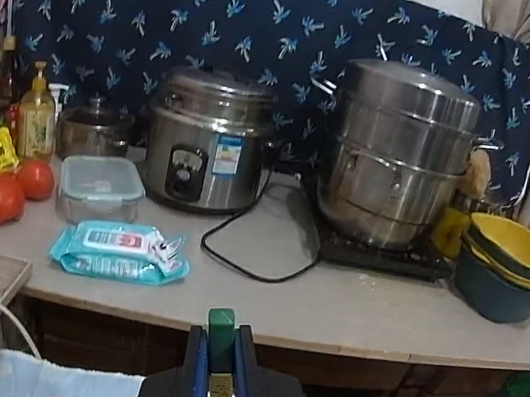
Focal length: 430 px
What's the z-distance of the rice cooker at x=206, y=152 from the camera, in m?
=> 0.771 meters from the camera.
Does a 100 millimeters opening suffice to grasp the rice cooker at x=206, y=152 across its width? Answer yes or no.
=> no
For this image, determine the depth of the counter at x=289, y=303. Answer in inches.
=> Approximately 25.2 inches.
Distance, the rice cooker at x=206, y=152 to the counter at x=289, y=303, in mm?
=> About 308 millimeters apart.
